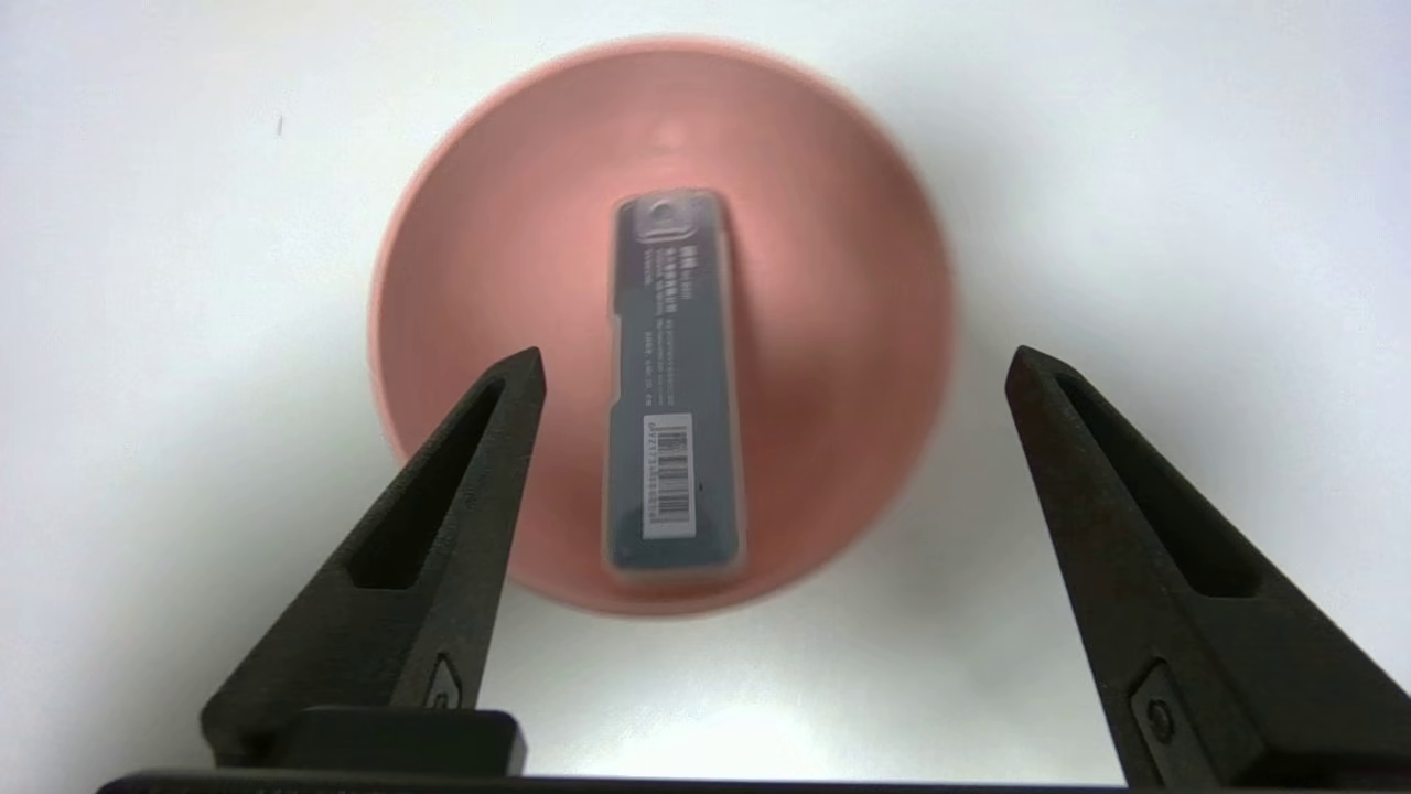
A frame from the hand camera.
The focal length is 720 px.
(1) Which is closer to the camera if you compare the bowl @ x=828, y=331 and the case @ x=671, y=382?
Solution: The case.
